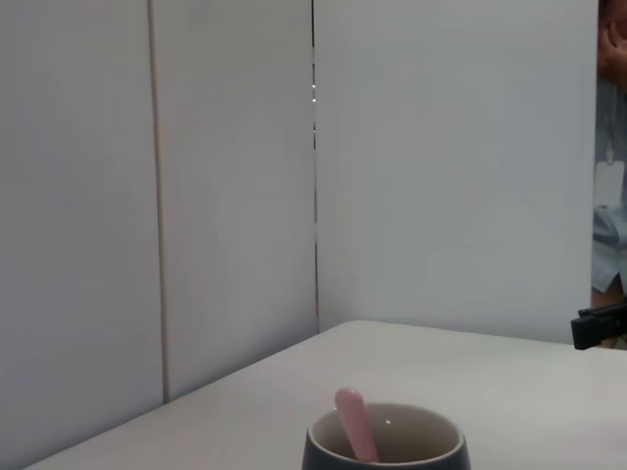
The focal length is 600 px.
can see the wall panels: yes
